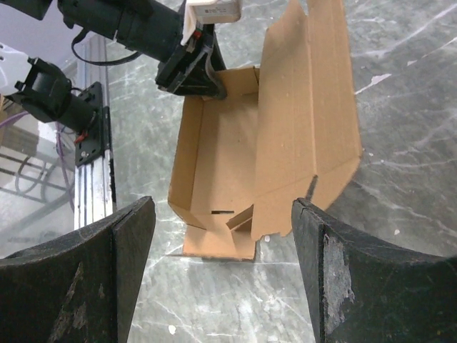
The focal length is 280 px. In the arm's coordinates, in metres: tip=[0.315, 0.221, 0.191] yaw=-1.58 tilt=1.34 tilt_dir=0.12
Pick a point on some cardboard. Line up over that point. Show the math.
Cardboard: pixel (215, 194)
Where the gripper would land: (308, 248)
Error right in the picture ≈ -0.109 m
Error up in the picture ≈ 0.073 m
Picture right, in the arm's axes = (cos(yaw), sin(yaw)) = (cos(-1.58), sin(-1.58)) = (-0.009, -1.000)
Picture up, in the arm's axes = (-sin(yaw), cos(yaw)) = (1.000, -0.009)
Move = error right × picture right + error up × picture up = -0.109 × (-0.009, -1.000) + 0.073 × (1.000, -0.009) = (0.074, 0.108) m
Goal = tip + move = (0.315, 0.221) + (0.074, 0.108) = (0.389, 0.329) m
Length of the move = √(0.074² + 0.108²) = 0.131 m
Lined up before moving (within 0.02 m)? 0.131 ≥ 0.02, so no
